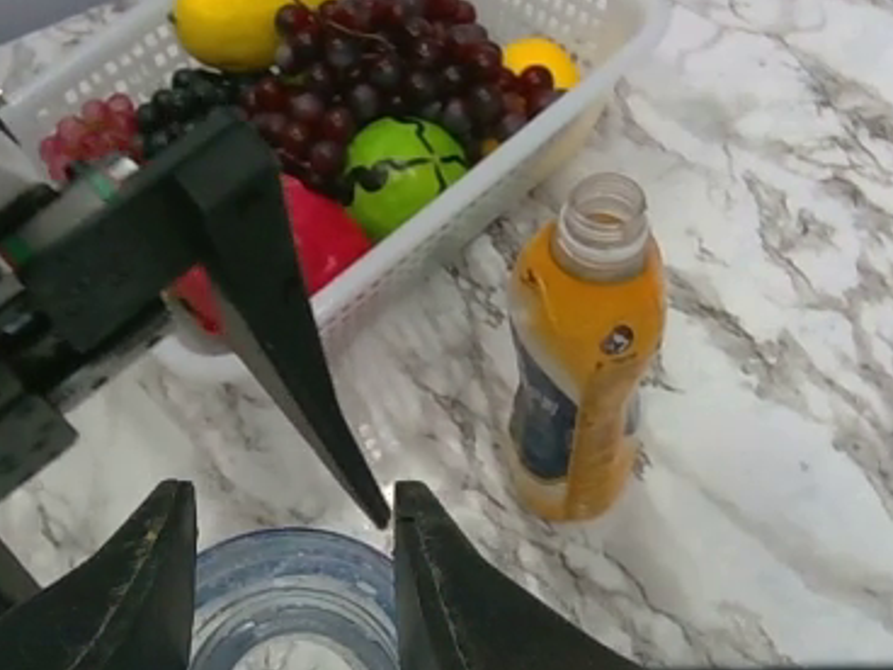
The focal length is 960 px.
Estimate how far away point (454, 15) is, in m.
0.60
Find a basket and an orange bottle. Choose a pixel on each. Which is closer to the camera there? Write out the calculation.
Basket: pixel (576, 10), depth ~ 57.1 cm
Orange bottle: pixel (586, 360), depth ~ 35.4 cm
Depths: 35.4 < 57.1
Closer: orange bottle
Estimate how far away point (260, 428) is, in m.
0.55
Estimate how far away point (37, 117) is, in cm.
57.3
